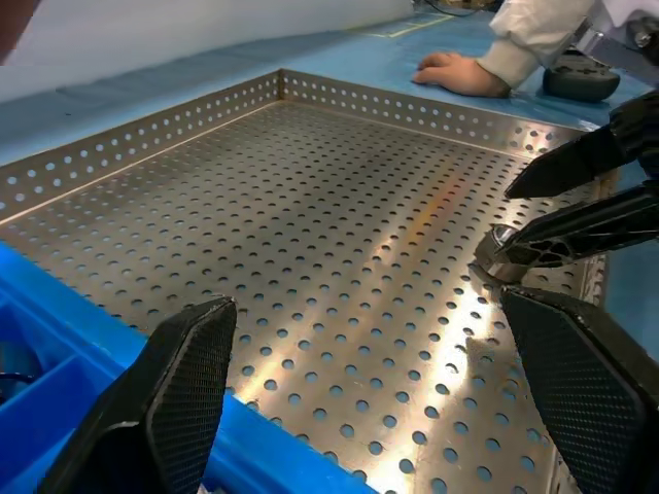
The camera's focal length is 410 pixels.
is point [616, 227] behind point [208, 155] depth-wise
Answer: No.
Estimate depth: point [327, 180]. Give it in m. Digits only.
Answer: 0.36
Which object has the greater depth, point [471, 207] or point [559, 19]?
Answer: point [559, 19]
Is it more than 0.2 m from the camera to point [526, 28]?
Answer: Yes.
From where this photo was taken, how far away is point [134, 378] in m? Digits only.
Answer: 0.07
